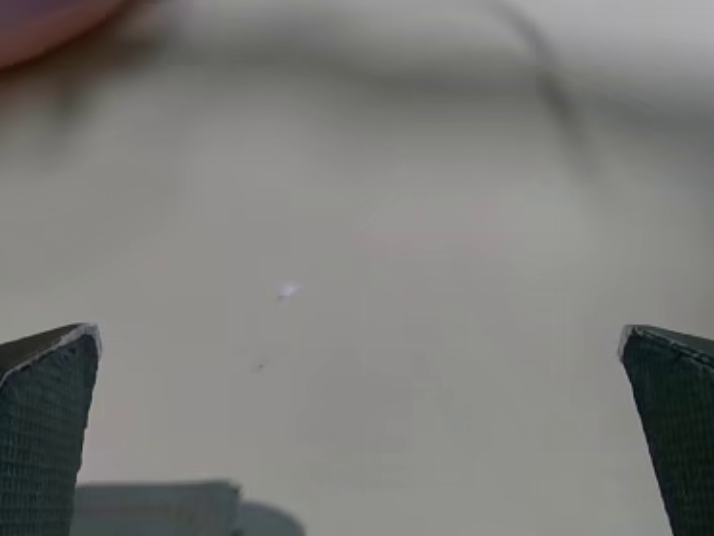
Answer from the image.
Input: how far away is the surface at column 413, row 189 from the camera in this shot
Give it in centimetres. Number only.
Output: 24.7
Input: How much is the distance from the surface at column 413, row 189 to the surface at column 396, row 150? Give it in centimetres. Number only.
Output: 2.2
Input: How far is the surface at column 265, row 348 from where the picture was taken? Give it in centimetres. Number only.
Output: 19.7
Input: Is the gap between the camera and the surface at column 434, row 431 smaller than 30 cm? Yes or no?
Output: Yes
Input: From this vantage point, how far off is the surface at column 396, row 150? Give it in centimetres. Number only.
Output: 26.2
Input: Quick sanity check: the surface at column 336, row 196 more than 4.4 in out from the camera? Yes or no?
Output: Yes
